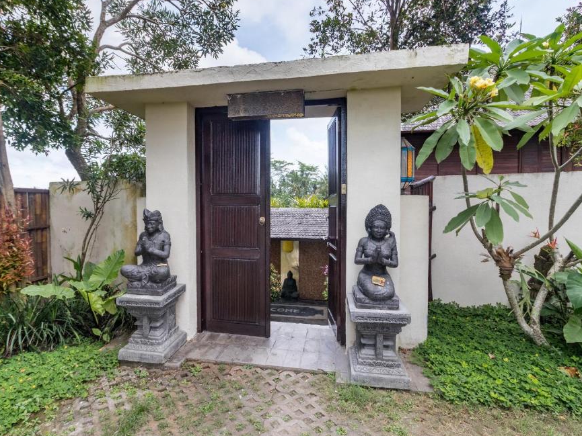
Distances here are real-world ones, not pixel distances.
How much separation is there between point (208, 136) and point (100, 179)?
5.63 feet

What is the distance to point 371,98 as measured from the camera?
2829 millimetres

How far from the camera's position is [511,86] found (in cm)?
253

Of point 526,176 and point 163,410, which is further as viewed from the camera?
point 526,176

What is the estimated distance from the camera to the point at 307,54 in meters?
5.80

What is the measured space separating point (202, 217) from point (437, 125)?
5697 mm

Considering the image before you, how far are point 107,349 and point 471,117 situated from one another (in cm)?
412

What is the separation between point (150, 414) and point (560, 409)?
3.10 meters

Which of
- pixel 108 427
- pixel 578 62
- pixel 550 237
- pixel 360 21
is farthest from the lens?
pixel 360 21

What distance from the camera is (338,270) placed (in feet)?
10.4

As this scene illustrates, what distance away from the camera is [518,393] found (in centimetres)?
230

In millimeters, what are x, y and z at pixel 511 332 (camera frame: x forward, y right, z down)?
(3254, 2442, 1281)

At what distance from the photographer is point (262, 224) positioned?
3.21 metres

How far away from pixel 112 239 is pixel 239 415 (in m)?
3.01

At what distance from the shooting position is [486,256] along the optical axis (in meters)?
4.05

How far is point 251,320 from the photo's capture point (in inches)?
129

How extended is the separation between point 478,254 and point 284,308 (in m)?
4.26

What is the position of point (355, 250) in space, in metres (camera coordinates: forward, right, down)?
(2.86, 0.64, 0.34)

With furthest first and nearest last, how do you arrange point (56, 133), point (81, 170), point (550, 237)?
point (81, 170) → point (56, 133) → point (550, 237)

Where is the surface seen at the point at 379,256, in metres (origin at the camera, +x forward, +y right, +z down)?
(2.59, 0.79, 0.36)

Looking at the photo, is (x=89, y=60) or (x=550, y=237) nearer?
(x=550, y=237)

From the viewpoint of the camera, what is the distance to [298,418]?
2.08 metres

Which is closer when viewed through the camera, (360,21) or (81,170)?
(81,170)
